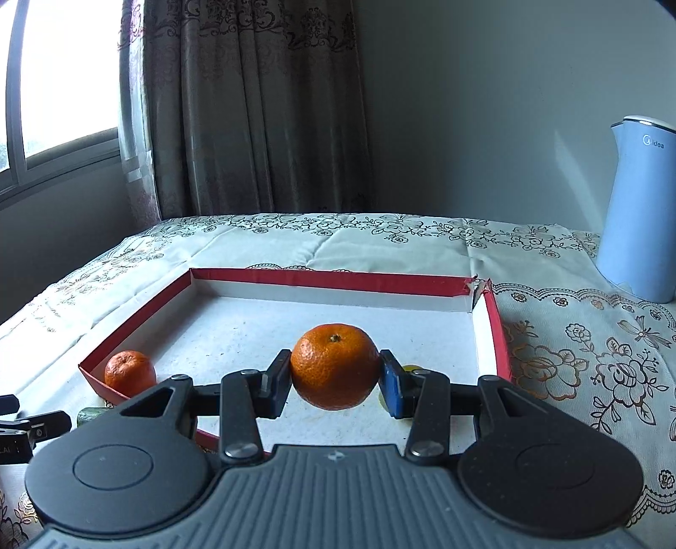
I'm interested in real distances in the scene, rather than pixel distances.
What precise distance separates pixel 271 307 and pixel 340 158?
101.1cm

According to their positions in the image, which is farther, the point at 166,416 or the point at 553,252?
the point at 553,252

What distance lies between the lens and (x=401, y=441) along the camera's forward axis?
174 millimetres

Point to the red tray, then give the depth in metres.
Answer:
(321, 277), 0.312 metres

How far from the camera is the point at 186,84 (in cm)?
63.1

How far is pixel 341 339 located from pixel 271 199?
90.2cm

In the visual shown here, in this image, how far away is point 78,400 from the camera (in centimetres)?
20.1

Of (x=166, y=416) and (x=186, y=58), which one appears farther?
(x=186, y=58)

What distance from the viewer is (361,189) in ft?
4.222

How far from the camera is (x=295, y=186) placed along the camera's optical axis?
989 mm

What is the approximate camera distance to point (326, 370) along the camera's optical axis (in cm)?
10.8

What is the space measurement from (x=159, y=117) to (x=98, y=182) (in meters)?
0.289

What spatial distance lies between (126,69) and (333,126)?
2.536 ft

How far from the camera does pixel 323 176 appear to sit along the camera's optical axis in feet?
3.809

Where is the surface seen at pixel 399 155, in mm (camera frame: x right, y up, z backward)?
(250, 484, -1133)

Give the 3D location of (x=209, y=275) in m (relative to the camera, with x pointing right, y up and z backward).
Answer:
(-0.143, 0.007, -0.343)

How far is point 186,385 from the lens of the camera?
0.081 meters

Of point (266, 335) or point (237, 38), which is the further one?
point (237, 38)
